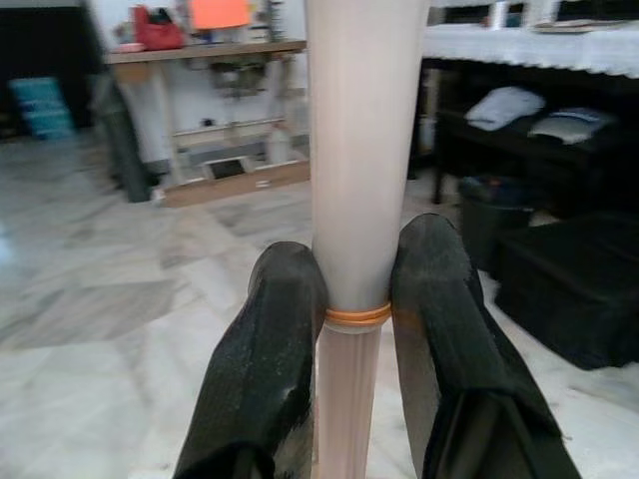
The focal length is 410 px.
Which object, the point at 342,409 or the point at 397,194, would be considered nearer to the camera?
the point at 397,194

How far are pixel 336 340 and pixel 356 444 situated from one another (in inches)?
2.29

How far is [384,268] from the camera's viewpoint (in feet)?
0.31

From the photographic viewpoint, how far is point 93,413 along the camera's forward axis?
1.00 metres

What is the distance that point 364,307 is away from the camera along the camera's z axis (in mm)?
95

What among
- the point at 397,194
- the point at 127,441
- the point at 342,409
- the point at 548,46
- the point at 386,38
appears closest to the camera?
the point at 386,38

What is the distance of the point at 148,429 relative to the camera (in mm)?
969

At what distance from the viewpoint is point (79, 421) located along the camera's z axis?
0.99 meters

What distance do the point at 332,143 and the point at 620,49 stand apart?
4.707ft

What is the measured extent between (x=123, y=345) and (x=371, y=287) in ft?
4.24

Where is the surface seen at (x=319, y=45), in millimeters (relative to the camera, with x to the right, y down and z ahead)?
(0, -36, 76)

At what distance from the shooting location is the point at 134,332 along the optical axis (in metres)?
1.24

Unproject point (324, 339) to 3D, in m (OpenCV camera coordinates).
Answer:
(0.001, 0.027, 0.106)

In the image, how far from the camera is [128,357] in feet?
3.78

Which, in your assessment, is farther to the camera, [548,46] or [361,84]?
[548,46]

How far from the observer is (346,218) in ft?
0.30

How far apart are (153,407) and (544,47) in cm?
158.1

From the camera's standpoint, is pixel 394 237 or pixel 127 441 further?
pixel 127 441

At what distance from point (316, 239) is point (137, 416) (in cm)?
109.9

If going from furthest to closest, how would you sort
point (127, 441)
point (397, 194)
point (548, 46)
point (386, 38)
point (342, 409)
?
1. point (548, 46)
2. point (127, 441)
3. point (342, 409)
4. point (397, 194)
5. point (386, 38)

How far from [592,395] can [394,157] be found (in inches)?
46.49

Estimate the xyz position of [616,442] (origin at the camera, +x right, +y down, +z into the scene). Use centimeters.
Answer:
(65.0, 45.4, 89.1)

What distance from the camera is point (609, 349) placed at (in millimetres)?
1001
